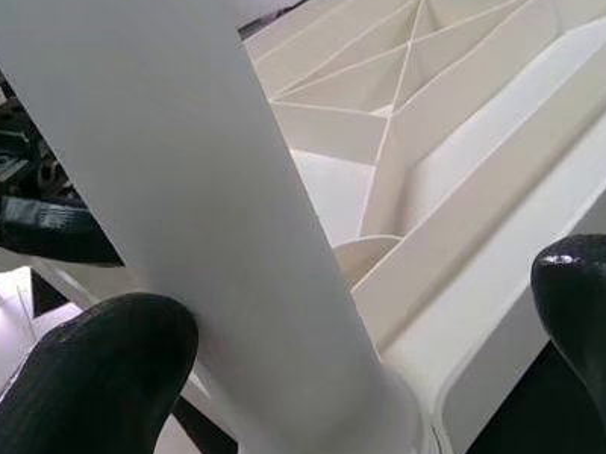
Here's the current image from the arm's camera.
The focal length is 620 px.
distance from camera to the spot at pixel (128, 365): 77mm
closer: the spot at pixel (100, 314) or the spot at pixel (429, 159): the spot at pixel (100, 314)
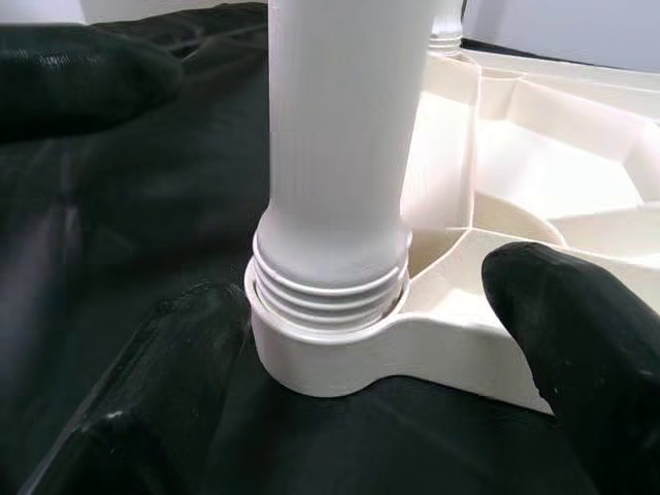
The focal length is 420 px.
distance from camera to the spot at pixel (325, 169): 91mm
closer: the corner socket located at (330, 351) or the spot at pixel (534, 328): the spot at pixel (534, 328)
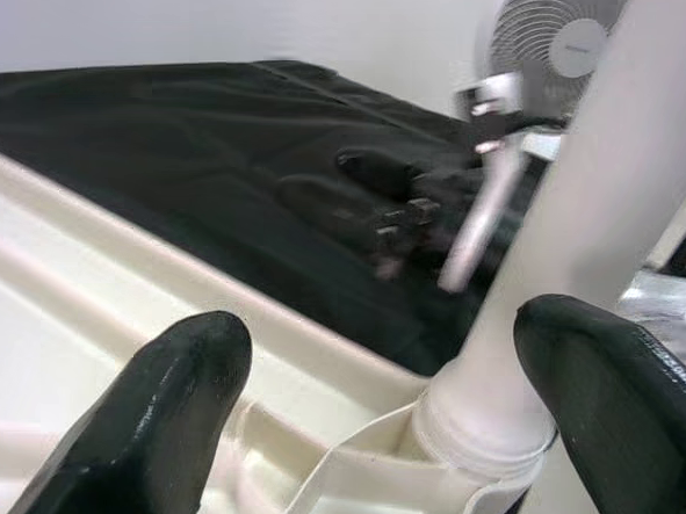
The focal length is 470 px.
distance from camera to the spot at pixel (392, 22): 832mm
closer: the spot at pixel (147, 403) or the spot at pixel (218, 324): the spot at pixel (147, 403)
